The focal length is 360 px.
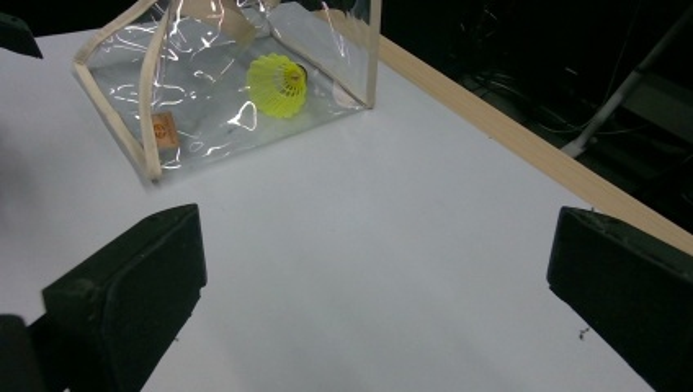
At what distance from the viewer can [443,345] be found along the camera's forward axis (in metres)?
0.242

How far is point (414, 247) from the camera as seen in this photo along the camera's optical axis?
0.293m

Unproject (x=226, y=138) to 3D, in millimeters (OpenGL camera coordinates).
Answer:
(-116, 56, -344)

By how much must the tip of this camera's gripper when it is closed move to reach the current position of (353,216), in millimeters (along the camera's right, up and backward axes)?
(-2, -11, -193)

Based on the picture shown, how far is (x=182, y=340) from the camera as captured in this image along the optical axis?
220mm

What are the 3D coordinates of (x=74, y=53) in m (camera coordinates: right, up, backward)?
(-0.309, 0.162, -0.401)

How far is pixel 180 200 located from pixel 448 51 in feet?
5.694

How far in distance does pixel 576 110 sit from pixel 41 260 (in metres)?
2.051

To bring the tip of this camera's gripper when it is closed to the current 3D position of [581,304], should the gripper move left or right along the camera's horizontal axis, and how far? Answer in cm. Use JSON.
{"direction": "right", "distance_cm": 4.4}

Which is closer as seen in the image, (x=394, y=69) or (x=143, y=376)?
(x=143, y=376)

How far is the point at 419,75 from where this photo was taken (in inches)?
20.78

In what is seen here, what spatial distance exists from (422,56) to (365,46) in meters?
1.494

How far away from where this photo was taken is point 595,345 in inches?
10.18

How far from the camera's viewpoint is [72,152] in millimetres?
306

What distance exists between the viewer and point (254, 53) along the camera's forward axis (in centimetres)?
46.1

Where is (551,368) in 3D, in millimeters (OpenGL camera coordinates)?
(141, -119, -242)

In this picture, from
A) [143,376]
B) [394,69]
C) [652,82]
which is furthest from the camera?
[652,82]

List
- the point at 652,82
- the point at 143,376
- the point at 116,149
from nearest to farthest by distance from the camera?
the point at 143,376 → the point at 116,149 → the point at 652,82

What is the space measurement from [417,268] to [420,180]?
0.330 ft

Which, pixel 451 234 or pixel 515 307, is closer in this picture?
pixel 515 307

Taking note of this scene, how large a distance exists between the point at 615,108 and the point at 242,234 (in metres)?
1.625

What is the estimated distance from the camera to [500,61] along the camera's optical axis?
6.140 ft

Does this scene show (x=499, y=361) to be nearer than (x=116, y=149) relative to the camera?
Yes

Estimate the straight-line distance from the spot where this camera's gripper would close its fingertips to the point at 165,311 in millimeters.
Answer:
64

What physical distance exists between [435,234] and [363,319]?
102mm

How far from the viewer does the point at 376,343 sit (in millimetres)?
236

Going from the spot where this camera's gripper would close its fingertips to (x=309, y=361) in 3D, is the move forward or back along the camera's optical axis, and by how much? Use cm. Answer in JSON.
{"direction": "forward", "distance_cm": 11.0}
